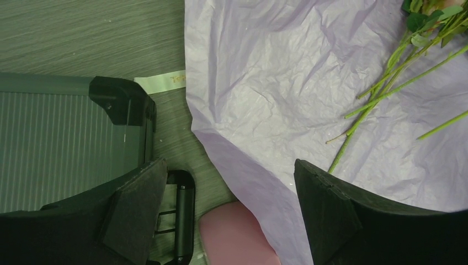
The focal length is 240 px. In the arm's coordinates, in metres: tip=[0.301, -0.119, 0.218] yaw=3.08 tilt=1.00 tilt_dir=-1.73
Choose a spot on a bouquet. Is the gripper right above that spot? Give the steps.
Bouquet: pixel (437, 16)
Where the gripper would land: (213, 162)
Offset right in the image ≈ 0.340 m
Offset up in the image ≈ 0.219 m
Image right, in the arm's axes = (cos(yaw), sin(yaw)) = (cos(3.08), sin(3.08)) = (-0.998, 0.062)
Image up, in the arm's axes = (-sin(yaw), cos(yaw)) = (-0.062, -0.998)
Move = offset right × image right + offset up × image up = 0.340 × (-0.998, 0.062) + 0.219 × (-0.062, -0.998) = (-0.353, -0.197) m
Goal = tip + move = (0.301, -0.119) + (-0.353, -0.197) = (-0.052, -0.316) m
Distance to move = √((-0.353)² + (-0.197)²) = 0.404 m
Lined up (within 0.02 m)? 0.404 ≥ 0.02, so no
